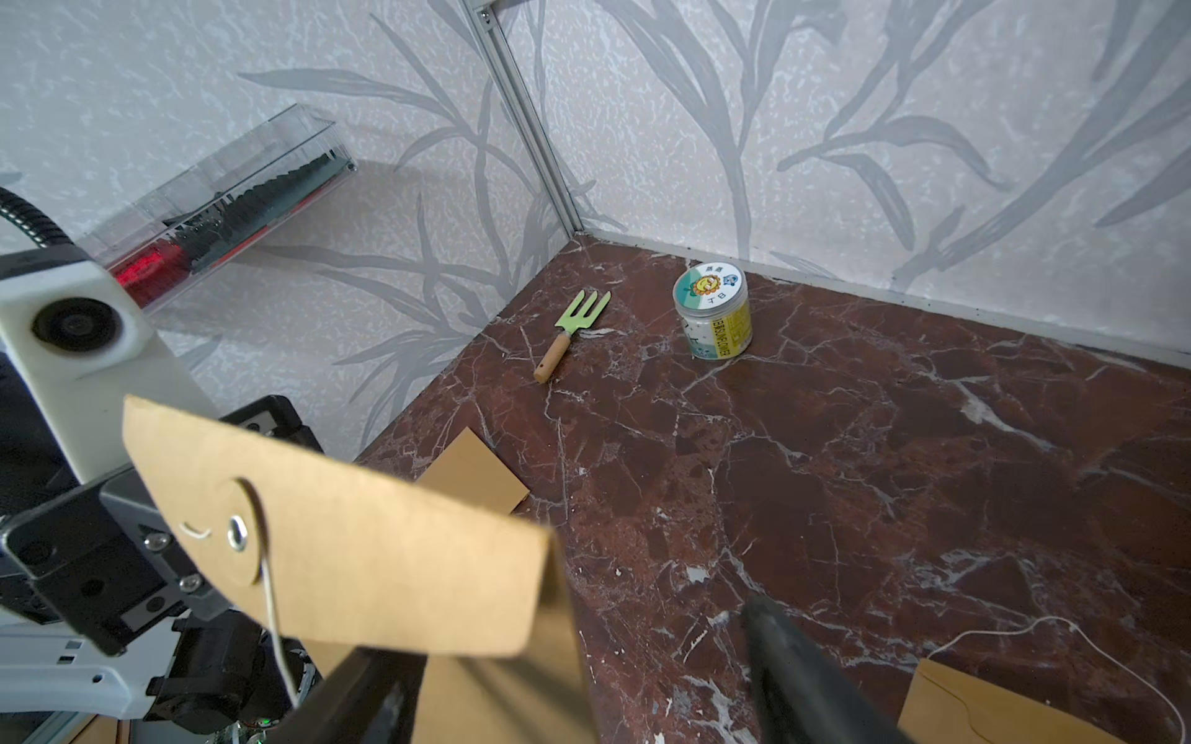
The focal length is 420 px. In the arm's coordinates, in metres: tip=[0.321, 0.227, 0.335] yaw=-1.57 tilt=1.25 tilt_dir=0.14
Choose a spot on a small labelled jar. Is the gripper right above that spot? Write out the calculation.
Small labelled jar: pixel (713, 287)
Going straight down, the gripper lands at: (584, 613)
Gap right in the image ≈ 0.066 m
Gap up in the image ≈ 0.377 m
Image right, in the arm's axes = (cos(yaw), sin(yaw)) = (cos(-1.57), sin(-1.57)) = (0.001, -1.000)
Image up, in the arm's axes = (-sin(yaw), cos(yaw)) = (1.000, 0.001)
Move = gap right × image right + gap up × image up = 0.066 × (0.001, -1.000) + 0.377 × (1.000, 0.001) = (0.377, -0.066) m
Goal = tip + move = (0.321, 0.227) + (0.377, -0.066) = (0.698, 0.161) m
Length of the move = √(0.377² + (-0.066)²) = 0.383 m
Lined up (within 0.02 m)? 0.383 ≥ 0.02, so no
